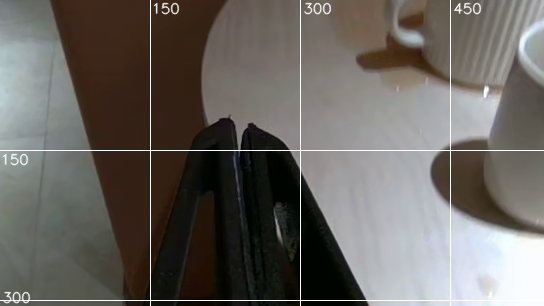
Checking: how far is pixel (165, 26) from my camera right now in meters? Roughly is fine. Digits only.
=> 0.79
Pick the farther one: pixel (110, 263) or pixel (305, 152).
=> pixel (110, 263)
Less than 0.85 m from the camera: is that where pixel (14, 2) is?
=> No
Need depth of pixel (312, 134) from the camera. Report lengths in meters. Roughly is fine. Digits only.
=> 0.47
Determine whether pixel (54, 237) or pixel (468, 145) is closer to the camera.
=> pixel (468, 145)
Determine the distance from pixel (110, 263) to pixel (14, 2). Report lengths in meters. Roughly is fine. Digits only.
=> 1.19
